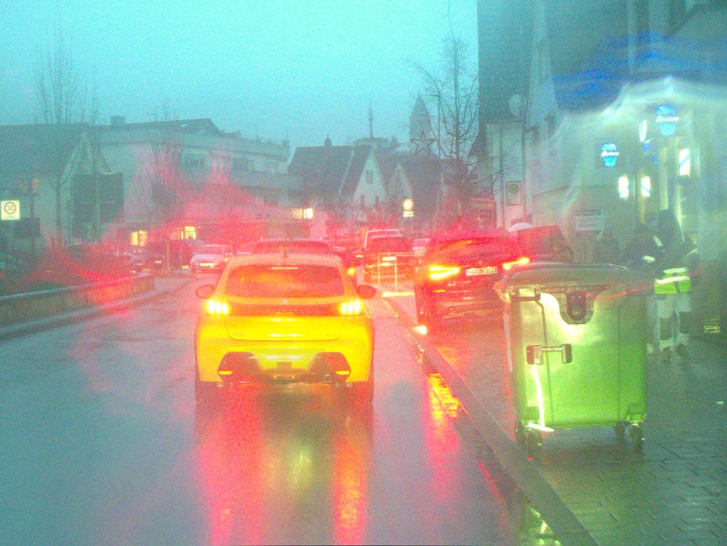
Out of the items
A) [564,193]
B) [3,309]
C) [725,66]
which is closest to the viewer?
[725,66]

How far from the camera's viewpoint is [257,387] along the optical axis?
14.1m

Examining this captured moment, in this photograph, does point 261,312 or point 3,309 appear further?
point 3,309

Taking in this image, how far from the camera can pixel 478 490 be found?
9.94 m

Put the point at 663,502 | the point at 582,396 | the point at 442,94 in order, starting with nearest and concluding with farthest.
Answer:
the point at 663,502
the point at 582,396
the point at 442,94

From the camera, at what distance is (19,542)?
804cm

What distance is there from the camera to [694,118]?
2345 centimetres

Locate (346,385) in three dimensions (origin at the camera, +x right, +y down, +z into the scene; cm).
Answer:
(-15, 101, 1413)

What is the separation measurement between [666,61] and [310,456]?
16138 millimetres

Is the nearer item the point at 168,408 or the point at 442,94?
the point at 168,408

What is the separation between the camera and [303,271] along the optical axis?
574 inches

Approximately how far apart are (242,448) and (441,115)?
57.3ft

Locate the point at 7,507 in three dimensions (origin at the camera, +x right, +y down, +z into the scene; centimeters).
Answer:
(-206, 135, 899)

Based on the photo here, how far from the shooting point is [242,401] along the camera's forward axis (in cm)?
1406

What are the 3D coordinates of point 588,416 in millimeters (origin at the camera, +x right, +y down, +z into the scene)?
(1546, 974, 10709)

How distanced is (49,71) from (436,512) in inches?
1232

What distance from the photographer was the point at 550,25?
4863 centimetres

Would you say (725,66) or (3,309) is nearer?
(725,66)

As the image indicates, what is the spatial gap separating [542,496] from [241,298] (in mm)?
5496

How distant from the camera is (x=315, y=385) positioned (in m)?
14.1

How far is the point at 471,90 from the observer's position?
30.8 meters

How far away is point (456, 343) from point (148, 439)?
38.2 ft

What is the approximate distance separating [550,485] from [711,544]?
202 cm
